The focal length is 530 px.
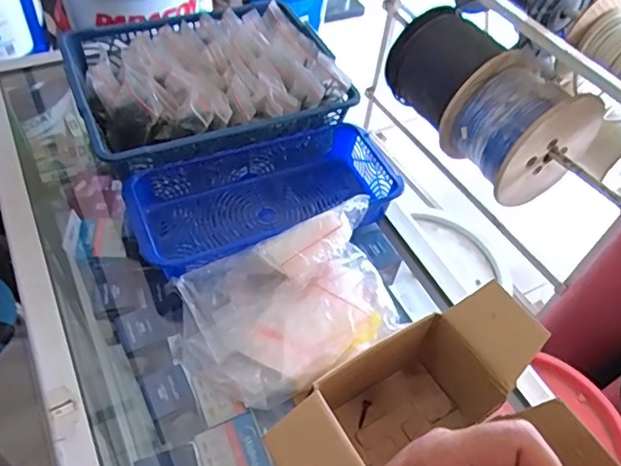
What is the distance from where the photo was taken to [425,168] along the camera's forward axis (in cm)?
234.6

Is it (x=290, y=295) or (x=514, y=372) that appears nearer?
(x=514, y=372)

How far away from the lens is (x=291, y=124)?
581 mm

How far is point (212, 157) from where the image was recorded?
1.827 feet

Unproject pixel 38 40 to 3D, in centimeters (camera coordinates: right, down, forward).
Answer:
(-47.5, -33.7, 92.5)

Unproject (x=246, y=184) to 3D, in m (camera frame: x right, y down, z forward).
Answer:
(-0.073, -0.056, 0.608)

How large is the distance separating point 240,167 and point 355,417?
0.293 m

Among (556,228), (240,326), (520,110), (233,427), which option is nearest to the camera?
(240,326)

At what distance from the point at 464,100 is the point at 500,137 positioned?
154 mm

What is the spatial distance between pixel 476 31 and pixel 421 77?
8.03 inches

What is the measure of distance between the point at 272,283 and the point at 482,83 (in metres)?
1.153

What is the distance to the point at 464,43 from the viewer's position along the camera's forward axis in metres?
1.607

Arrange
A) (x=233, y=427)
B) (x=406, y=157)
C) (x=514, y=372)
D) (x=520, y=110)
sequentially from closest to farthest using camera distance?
(x=514, y=372) < (x=233, y=427) < (x=520, y=110) < (x=406, y=157)

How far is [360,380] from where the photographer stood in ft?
1.420

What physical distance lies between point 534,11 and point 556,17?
127 mm

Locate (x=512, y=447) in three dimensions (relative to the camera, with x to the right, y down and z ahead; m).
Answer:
(0.094, 0.100, 0.246)

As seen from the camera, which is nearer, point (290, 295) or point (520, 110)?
point (290, 295)

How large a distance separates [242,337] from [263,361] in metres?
0.030

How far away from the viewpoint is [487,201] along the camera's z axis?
5.682ft

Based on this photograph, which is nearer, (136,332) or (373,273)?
(373,273)

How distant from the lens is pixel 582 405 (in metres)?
0.858

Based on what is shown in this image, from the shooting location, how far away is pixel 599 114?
4.533 feet

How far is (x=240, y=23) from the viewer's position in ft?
2.240
